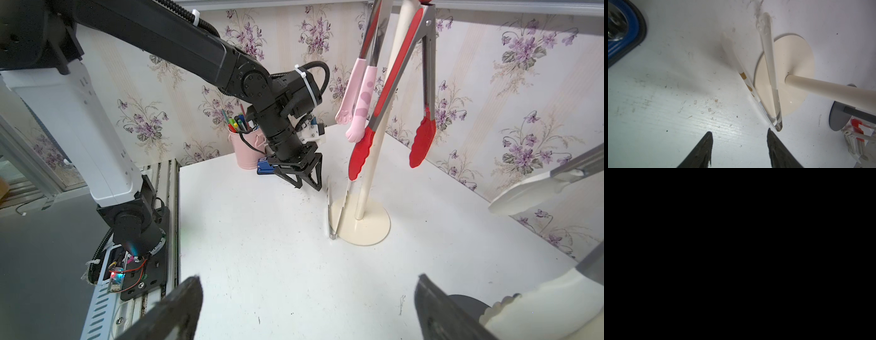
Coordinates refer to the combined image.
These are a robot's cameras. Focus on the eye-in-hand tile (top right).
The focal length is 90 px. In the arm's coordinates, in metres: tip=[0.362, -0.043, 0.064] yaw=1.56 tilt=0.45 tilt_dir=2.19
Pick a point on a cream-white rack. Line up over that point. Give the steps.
Cream-white rack: pixel (796, 81)
Spot straight below the gripper: (727, 110)
Gap right in the image ≈ 0.107 m
Gap up in the image ≈ 0.040 m
Image right, in the arm's axes = (cos(yaw), sin(yaw)) = (cos(1.56), sin(1.56)) = (0.011, 1.000)
Image up, in the arm's axes = (-sin(yaw), cos(yaw)) = (-1.000, 0.011)
Move = gap right * image right + gap up * image up = 0.107 * (0.011, 1.000) + 0.040 * (-1.000, 0.011) = (-0.039, 0.107) m
Goal = tip + move = (0.362, -0.043) + (-0.039, 0.107) = (0.323, 0.064) m
Distance to move = sqrt((-0.039)^2 + 0.107^2) = 0.114 m
Lined up already (within 0.02 m)? 0.114 >= 0.02, so no
